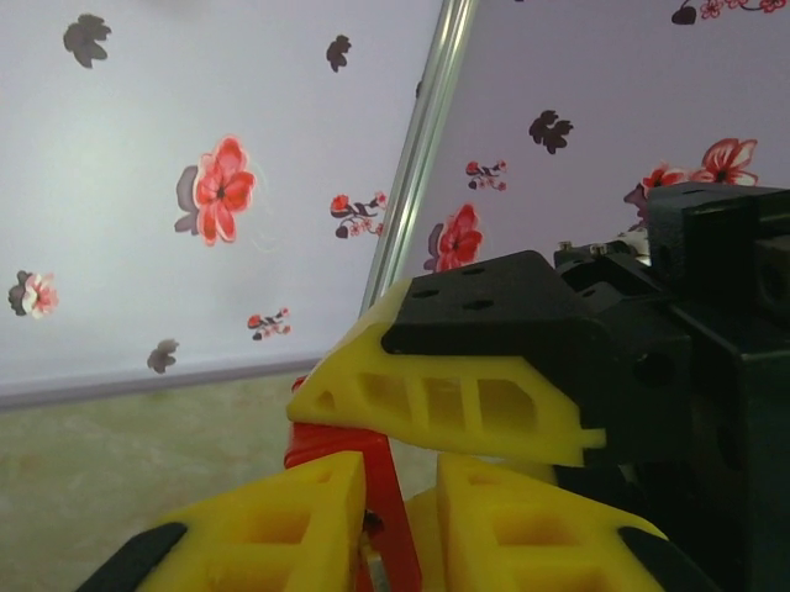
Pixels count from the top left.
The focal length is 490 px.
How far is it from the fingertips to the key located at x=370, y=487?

About 0.4in from the key located at x=370, y=487.

